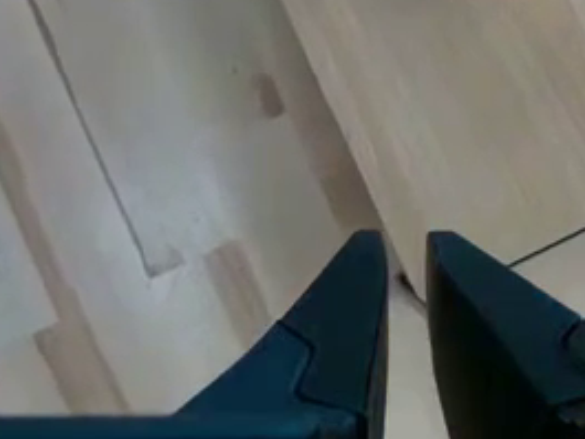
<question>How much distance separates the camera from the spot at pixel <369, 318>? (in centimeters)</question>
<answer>7.7 cm.</answer>
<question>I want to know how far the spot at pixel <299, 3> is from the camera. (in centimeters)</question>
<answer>28.5 cm.</answer>
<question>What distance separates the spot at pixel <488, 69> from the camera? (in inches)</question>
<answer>11.2 in.</answer>
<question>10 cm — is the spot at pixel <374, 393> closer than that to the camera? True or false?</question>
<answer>True.</answer>
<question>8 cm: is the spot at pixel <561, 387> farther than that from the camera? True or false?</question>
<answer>False.</answer>
